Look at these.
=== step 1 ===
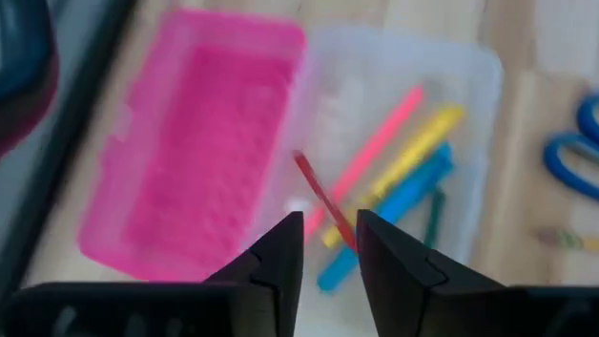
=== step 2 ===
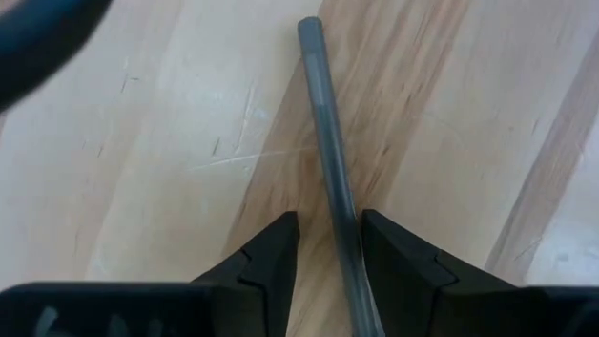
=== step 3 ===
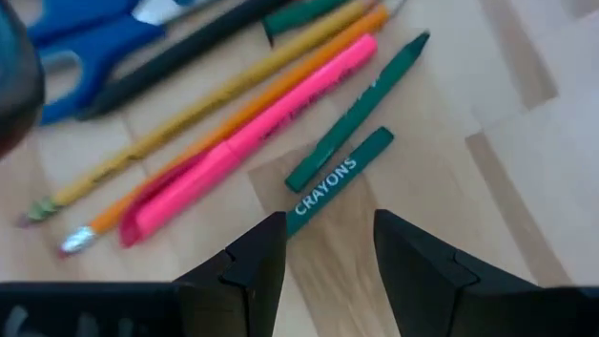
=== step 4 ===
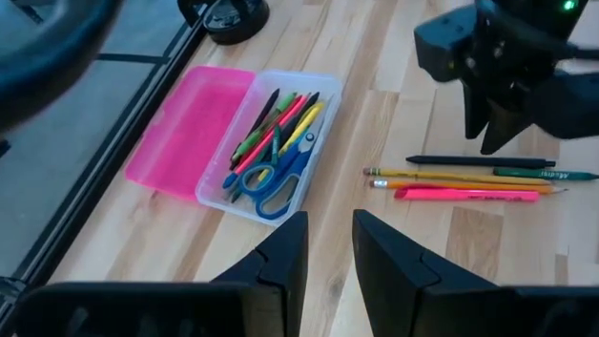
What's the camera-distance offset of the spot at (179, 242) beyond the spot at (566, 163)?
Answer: 9 cm
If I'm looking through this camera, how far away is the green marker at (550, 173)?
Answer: 31 cm
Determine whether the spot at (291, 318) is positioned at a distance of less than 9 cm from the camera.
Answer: yes
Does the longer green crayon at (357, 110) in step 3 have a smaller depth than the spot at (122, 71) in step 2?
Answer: no
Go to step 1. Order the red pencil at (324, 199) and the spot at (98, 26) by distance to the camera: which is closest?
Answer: the red pencil at (324, 199)
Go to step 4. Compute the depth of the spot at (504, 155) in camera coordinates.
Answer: 33 cm
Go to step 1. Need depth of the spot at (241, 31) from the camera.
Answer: 27 cm
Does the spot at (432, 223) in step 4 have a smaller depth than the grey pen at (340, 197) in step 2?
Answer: no
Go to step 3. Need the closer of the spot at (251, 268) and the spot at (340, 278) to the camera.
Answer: the spot at (251, 268)
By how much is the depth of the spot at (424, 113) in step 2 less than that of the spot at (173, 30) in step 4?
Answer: 218 cm
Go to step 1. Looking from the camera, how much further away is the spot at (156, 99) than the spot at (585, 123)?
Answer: 7 cm
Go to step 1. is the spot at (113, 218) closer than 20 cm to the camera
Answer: no
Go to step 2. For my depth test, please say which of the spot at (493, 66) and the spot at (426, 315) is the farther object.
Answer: the spot at (493, 66)
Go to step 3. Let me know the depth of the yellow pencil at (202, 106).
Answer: 14 cm
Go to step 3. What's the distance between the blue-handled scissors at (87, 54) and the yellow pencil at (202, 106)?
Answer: 6 cm
